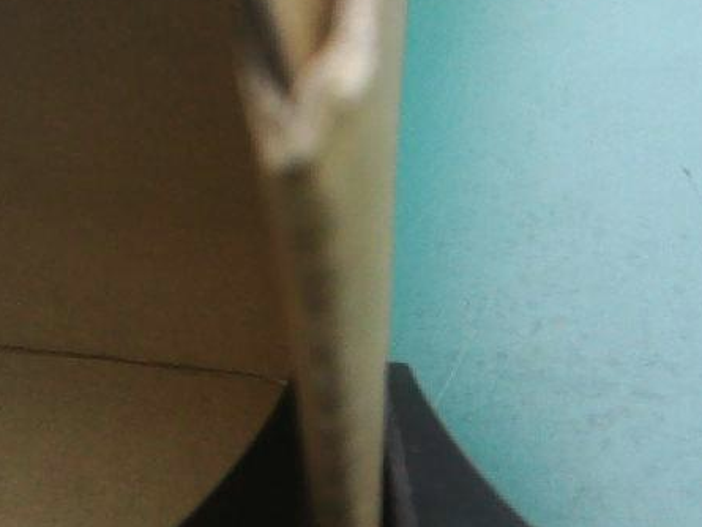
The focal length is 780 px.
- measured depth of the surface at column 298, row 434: 9.7 centimeters
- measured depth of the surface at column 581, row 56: 26.8 centimeters
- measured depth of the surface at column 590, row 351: 21.9 centimeters
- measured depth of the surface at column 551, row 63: 27.0 centimeters
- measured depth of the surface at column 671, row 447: 20.3 centimeters
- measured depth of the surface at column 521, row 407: 21.7 centimeters
